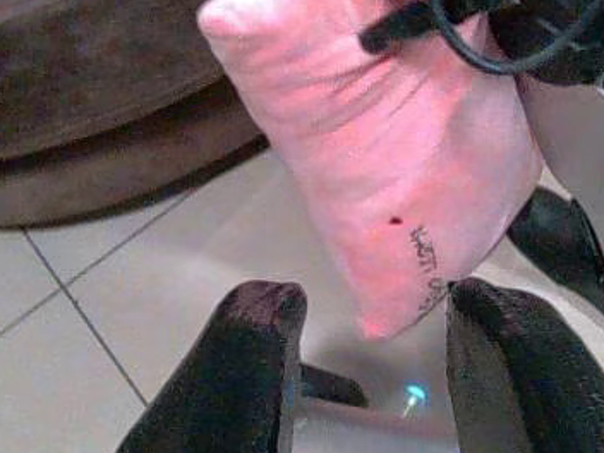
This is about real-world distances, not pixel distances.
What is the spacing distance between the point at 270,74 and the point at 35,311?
1.371ft

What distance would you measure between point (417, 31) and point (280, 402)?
0.315 meters

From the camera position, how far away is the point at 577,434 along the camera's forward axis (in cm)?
6.4

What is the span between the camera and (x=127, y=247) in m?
0.690

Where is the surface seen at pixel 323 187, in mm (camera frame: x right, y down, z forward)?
(15, -25, 468)

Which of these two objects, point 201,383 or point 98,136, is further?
point 98,136

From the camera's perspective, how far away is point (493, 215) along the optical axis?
0.554 metres

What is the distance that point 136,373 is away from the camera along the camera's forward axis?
653 mm

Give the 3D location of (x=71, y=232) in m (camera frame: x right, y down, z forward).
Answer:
(-0.230, 0.007, 0.699)

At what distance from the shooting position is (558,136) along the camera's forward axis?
0.493m

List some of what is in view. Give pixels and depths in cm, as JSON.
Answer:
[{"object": "pillow", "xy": [395, 157], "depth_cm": 44.9}]

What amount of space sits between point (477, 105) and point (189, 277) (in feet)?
1.117

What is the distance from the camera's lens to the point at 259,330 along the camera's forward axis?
0.265 feet

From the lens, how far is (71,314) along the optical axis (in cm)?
67.4

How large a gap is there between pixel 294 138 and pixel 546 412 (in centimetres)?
36.9

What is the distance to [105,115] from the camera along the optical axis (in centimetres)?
48.7

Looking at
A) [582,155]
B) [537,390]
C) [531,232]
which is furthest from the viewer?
[531,232]

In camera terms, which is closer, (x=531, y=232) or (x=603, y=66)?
(x=603, y=66)
